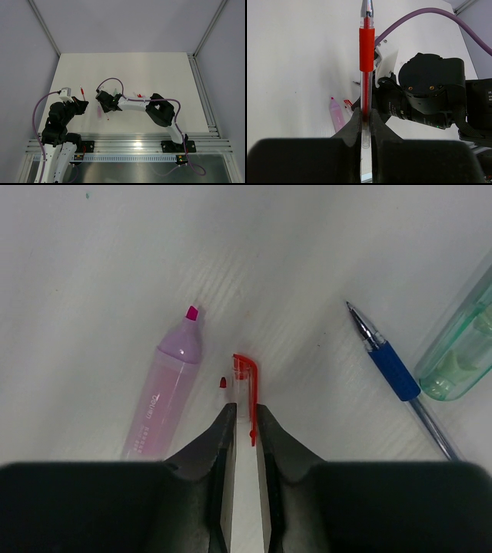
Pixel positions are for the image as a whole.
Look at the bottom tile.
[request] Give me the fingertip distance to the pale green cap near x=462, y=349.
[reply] ~10.2 cm.
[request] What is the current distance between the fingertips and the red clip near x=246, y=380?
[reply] ~1.7 cm.
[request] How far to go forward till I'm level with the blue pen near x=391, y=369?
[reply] ~0.9 cm.
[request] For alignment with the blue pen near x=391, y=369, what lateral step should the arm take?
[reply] 6.8 cm right.
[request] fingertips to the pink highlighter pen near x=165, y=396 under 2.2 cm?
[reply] No.
